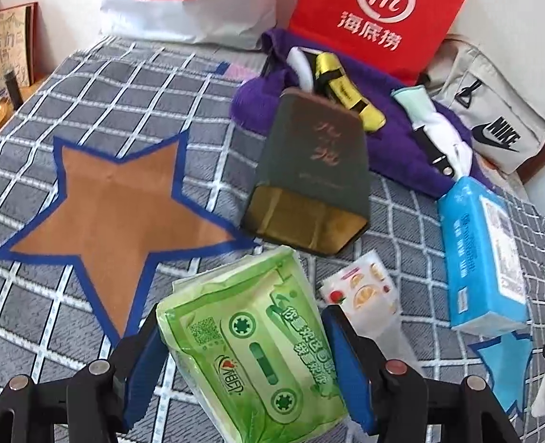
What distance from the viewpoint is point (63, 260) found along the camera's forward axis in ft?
0.529

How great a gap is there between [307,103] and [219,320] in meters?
0.194

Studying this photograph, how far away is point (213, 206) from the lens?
21.9 centimetres

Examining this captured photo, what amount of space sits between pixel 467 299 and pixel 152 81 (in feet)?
1.285

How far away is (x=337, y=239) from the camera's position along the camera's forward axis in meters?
0.204

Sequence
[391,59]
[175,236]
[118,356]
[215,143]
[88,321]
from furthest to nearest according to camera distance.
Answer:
[391,59] → [215,143] → [175,236] → [88,321] → [118,356]

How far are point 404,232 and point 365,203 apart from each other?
116 millimetres

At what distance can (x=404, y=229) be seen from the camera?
275mm

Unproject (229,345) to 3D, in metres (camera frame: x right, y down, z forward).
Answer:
(-0.013, 0.040, 0.089)

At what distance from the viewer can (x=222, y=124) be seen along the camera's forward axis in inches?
10.52

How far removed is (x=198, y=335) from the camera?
0.288 ft

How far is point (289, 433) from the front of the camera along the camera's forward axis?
0.083 metres

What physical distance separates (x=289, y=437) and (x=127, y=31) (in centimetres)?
46.8

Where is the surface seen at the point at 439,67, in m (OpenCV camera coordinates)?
(0.296, -0.269, 0.397)

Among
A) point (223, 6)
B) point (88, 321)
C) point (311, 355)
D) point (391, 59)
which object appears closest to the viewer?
point (311, 355)

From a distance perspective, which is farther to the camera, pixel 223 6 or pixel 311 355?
pixel 223 6

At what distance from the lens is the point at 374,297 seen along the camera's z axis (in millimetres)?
218

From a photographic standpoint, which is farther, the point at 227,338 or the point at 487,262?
the point at 487,262

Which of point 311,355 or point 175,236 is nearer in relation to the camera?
point 311,355

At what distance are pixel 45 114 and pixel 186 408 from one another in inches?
11.52

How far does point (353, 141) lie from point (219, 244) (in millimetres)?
129

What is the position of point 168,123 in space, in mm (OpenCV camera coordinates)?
(-97, -95, 254)

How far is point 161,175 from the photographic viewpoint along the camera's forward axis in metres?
0.220
